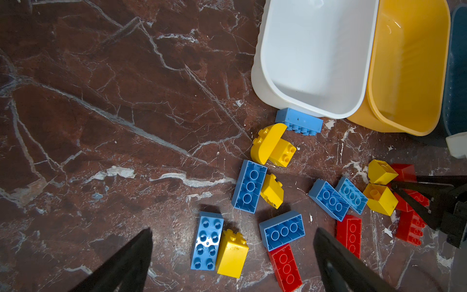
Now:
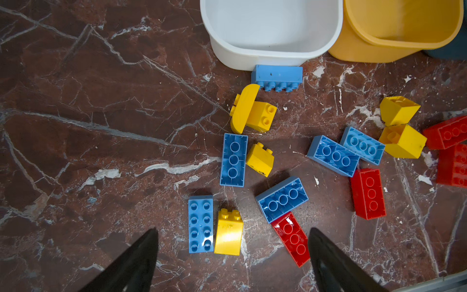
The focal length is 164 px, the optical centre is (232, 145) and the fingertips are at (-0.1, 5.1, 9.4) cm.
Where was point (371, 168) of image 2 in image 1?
[354, 216]
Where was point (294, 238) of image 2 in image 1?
[286, 268]
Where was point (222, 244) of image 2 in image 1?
[226, 265]
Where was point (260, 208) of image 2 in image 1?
[262, 235]
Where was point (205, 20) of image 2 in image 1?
[262, 57]
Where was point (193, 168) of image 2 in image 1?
[208, 185]
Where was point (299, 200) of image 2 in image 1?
[297, 234]
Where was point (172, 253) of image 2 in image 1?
[169, 265]
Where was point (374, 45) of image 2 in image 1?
[381, 121]
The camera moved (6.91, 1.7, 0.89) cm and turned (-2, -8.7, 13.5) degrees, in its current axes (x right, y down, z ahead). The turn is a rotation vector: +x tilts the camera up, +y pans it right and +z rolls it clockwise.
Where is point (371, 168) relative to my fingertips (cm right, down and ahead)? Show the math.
Match in image 1: (354, 216)
Lens distortion: small
With the camera's turn undone = (354, 216) rotated by (2, 8.7, -13.5) degrees = (411, 182)
Shift in x = 411 - 371 = 40 px
Pixels from centre = 411 - 232 = 179 px
Depth = (focal length * move right - pixels from centre * move ahead) / shift = (164 * 6.91 - 179 * 0.89) / 40 = (1133.24 - 159.31) / 40 = 973.93 / 40 = 24.3 cm
Right of the camera = (x - centre x) * depth / focal length = (371 - 232) * 24.3 / 164 = 20.6 cm
Down from the camera = (y - centre y) * depth / focal length = (168 - 145) * 24.3 / 164 = 3.4 cm
Offset = (right, down, depth) - fingertips = (20.6, 3.4, 24.3) - (-0.1, 5.1, 9.4) = (20.7, -1.7, 14.9) cm
If I closed now, would that point be between the fingertips? no
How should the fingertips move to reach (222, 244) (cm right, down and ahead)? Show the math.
Match in image 1: (226, 265)
Lens distortion: small
With the camera's turn undone = (226, 265) rotated by (2, 8.7, -13.5) degrees = (278, 254)
Shift in x = 278 - 222 = 56 px
Pixels from centre = 278 - 232 = 46 px
Depth = (focal length * move right - pixels from centre * move ahead) / shift = (164 * 6.91 - 46 * 0.89) / 56 = (1133.24 - 40.94) / 56 = 1092.3 / 56 = 19.5 cm
Right of the camera ~ -1.2 cm
Down from the camera ~ 11.0 cm
Offset = (right, down, depth) - fingertips = (-1.2, 11.0, 19.5) - (-0.1, 5.1, 9.4) = (-1.1, 5.9, 10.1) cm
If I closed now, would that point be between the fingertips? no
